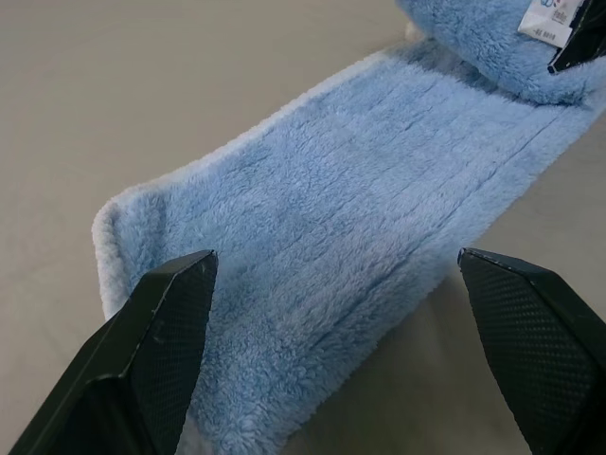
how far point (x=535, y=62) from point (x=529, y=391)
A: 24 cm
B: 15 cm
B

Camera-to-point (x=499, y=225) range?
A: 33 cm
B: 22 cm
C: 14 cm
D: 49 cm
C

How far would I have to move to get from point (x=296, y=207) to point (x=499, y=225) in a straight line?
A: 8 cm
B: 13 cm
A

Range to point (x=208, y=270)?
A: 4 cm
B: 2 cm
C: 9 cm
C

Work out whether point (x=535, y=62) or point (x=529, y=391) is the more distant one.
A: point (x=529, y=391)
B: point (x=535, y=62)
B

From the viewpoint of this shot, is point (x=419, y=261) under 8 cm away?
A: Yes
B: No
B

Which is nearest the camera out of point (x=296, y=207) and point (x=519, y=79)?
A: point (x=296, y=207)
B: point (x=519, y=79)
A

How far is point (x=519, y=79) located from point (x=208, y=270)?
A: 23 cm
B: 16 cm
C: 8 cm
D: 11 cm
B

